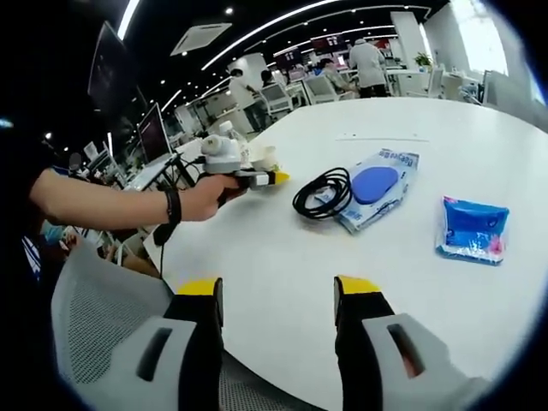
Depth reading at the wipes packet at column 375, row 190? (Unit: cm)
27.4 centimetres.

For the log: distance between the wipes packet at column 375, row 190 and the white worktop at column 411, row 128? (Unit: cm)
33.7 centimetres.

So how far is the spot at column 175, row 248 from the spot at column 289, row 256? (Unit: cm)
29.3 centimetres.

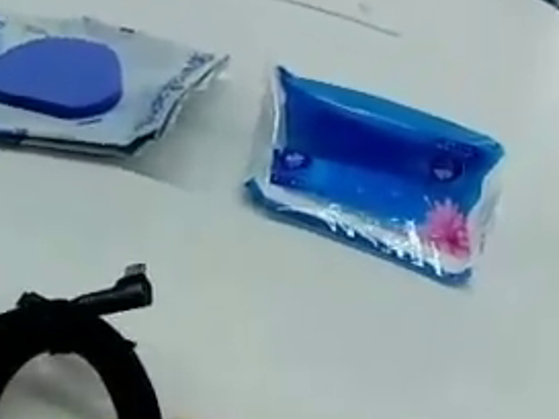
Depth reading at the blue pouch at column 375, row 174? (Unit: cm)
22.8 centimetres.

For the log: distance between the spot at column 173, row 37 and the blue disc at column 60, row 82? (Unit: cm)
10.5 centimetres.

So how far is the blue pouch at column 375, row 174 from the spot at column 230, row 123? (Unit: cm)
8.9 centimetres.

